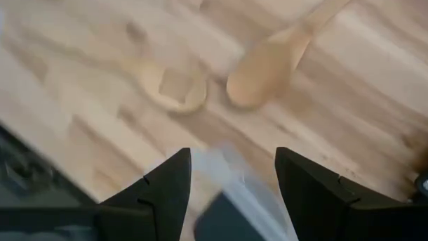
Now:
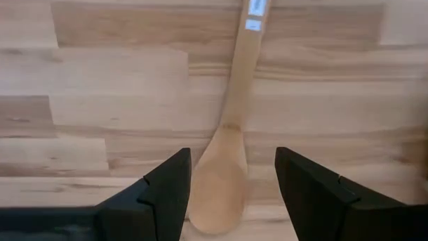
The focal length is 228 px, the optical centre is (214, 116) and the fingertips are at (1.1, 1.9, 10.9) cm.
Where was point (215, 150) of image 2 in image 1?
[285, 38]
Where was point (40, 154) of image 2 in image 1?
out of view
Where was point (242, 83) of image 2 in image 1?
[334, 5]
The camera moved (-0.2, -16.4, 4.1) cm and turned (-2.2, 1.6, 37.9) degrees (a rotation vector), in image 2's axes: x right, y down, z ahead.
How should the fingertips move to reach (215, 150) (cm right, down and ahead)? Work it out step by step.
Match in image 1: (285, 38)
Lens distortion: small
With the camera's turn undone = (285, 38) rotated by (2.2, -1.6, -37.9) degrees = (213, 3)
Shift in y = 3 - 150 = -147 px
Pixels from centre = 3 - 116 = -113 px
Depth = (focal length · move down - pixels from centre · move ahead) / shift = (228 · (-16.4) - (-113) · 4.1) / (-147) = (-3739.2 - (-463.3)) / (-147) = -3275.9 / (-147) = 22.3 cm
Right of the camera = (x - centre x) · depth / focal length = (215 - 214) · 22.3 / 228 = 0.1 cm
Down from the camera = (y - centre y) · depth / focal length = (150 - 116) · 22.3 / 228 = 3.3 cm
Offset = (right, down, depth) - fingertips = (0.1, 3.3, 22.3) - (1.1, 1.9, 10.9) = (-1.0, 1.4, 11.4) cm
Is that point where the fingertips would close? no
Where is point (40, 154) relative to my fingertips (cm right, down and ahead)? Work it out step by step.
Match in image 1: out of view, so can't triangulate
Depth by eye ≈ 23.5 cm
Right of the camera ≈ -18.3 cm
Down from the camera ≈ 3.9 cm
Offset = (right, down, depth) - fingertips = (-18.3, 3.9, 23.5) - (1.1, 1.9, 10.9) = (-19.4, 2.0, 12.6) cm
Is that point where the fingertips would close? no
